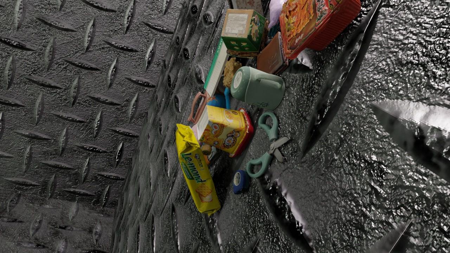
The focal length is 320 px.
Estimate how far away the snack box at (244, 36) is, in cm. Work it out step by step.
Edge pixels: (244, 9), (244, 57)
Physical span across the line of sight ~ 13.0 cm
Apparent span = 57 - 9 = 48 px
Depth = focal length * physical span / apparent span = 320 * 13.0 / 48 = 86.7 cm
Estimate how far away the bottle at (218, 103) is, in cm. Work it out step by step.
Edge pixels: (217, 93), (210, 154)
Physical span across the line of sight ~ 19.3 cm
Apparent span = sqrt((217 - 210)**2 + (154 - 93)**2) = 61 px
Depth = focal length * physical span / apparent span = 320 * 19.3 / 61 = 101.2 cm
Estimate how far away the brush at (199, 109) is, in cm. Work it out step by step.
Edge pixels: (206, 90), (191, 122)
Physical span across the line of sight ~ 13.1 cm
Apparent span = sqrt((206 - 191)**2 + (122 - 90)**2) = 35 px
Depth = focal length * physical span / apparent span = 320 * 13.1 / 35 = 119.8 cm
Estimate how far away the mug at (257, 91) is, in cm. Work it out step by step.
Edge pixels: (232, 80), (283, 97)
Physical span across the line of sight ~ 12.5 cm
Apparent span = sqrt((283 - 232)**2 + (97 - 80)**2) = 54 px
Depth = focal length * physical span / apparent span = 320 * 12.5 / 54 = 74.1 cm
